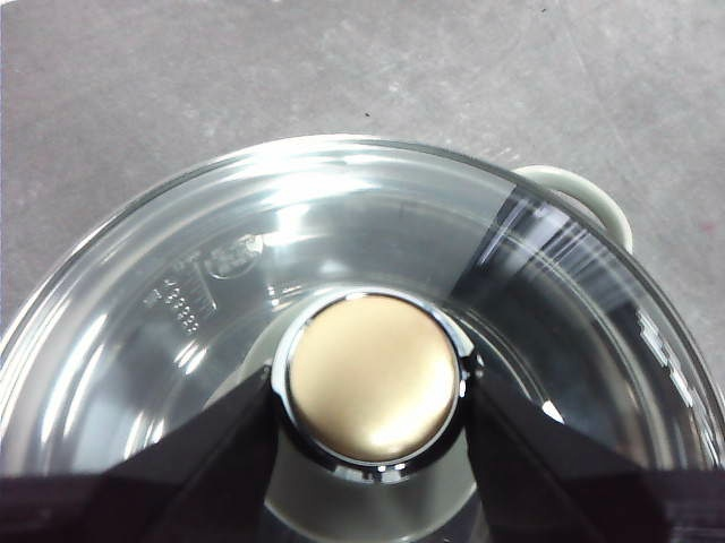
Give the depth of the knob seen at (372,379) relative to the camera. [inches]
Approx. 4.1 inches
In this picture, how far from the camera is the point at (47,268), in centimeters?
Approx. 33.9 centimeters
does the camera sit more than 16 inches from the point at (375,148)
No
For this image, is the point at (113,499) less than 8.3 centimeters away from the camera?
Yes
